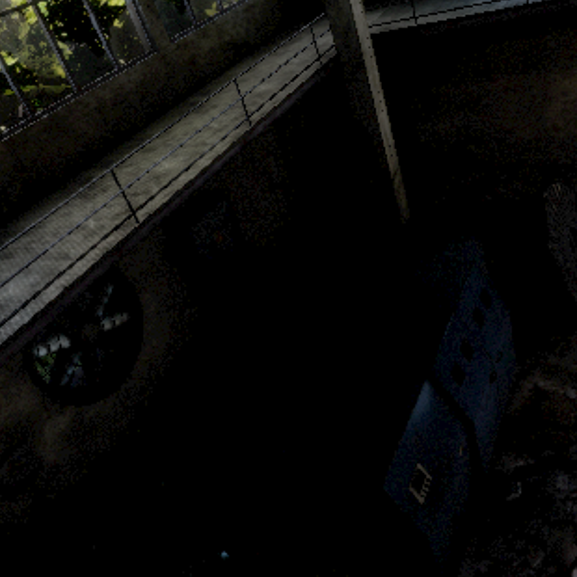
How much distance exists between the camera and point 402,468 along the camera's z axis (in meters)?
5.93

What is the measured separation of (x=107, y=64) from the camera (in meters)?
15.0

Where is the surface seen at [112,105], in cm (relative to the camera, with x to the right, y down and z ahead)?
(-274, -288, 944)

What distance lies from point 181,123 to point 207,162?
227 cm

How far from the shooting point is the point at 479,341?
7402 millimetres

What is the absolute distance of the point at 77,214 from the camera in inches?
297

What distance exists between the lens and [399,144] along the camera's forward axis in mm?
14583

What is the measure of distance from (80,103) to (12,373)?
13.2ft

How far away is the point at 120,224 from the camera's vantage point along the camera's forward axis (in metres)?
6.48

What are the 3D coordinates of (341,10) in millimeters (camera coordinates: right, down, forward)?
(879, -4572, 9744)

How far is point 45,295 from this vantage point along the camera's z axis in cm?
591

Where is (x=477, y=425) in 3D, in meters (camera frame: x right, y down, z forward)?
(2.23, 1.61, 6.94)

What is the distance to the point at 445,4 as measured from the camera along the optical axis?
10815 millimetres

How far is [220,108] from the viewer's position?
9.59 metres
